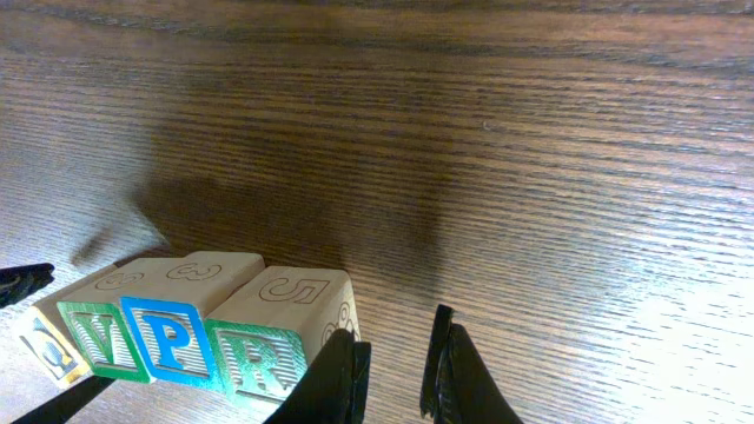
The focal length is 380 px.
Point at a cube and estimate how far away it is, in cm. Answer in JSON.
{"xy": [271, 328], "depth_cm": 9.2}
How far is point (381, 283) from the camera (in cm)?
11.4
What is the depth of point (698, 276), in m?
0.085
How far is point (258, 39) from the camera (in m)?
0.101
